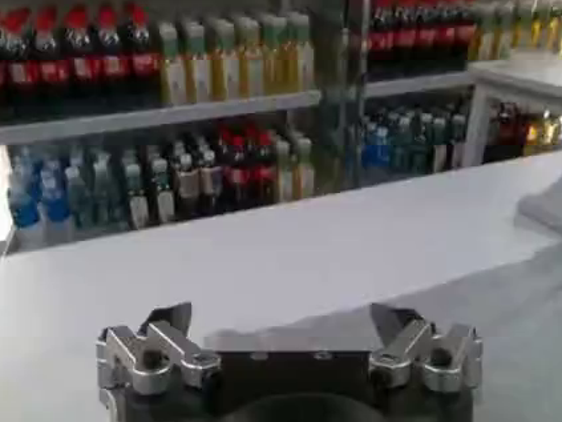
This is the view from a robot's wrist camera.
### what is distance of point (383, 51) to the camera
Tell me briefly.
It's roughly 1313 mm from the lens.

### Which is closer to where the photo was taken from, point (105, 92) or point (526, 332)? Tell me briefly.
Looks like point (526, 332).

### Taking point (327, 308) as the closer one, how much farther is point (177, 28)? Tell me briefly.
The gap is 815 mm.

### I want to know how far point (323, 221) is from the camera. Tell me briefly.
Close to 450 mm.

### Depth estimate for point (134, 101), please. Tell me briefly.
Its depth is about 1115 mm.

